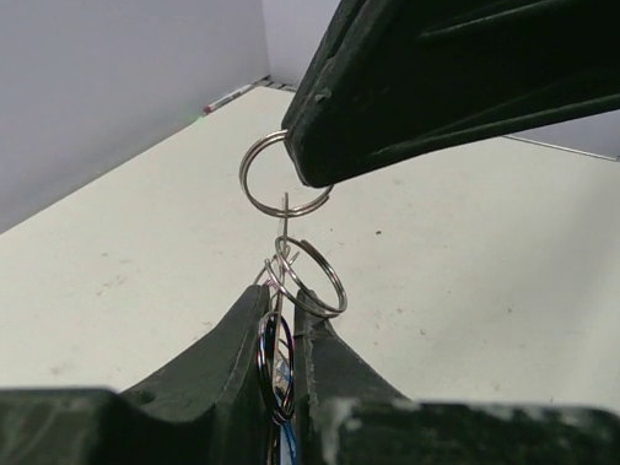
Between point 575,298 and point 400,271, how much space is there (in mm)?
171

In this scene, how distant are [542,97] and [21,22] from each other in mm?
718

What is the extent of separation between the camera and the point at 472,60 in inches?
4.19

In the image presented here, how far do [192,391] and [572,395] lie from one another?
0.441 metres

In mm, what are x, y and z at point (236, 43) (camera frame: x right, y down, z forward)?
(-136, -349, 982)

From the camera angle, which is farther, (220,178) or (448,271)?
(220,178)

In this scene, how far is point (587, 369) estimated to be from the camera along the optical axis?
45.3 cm

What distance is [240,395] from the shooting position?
75 mm

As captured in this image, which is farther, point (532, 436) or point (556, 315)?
point (556, 315)

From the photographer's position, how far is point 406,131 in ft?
0.371

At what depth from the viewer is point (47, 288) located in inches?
22.96

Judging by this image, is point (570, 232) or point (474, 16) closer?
point (474, 16)

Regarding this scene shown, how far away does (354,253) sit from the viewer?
597mm

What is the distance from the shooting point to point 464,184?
0.694 m

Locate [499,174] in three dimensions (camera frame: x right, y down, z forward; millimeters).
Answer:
(250, -76, 707)

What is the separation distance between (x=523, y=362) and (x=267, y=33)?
0.808 m

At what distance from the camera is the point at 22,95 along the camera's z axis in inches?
27.04

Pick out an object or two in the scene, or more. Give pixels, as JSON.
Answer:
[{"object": "dark metal ring", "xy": [275, 361]}, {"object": "round silvery wire keyring", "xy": [276, 177]}]
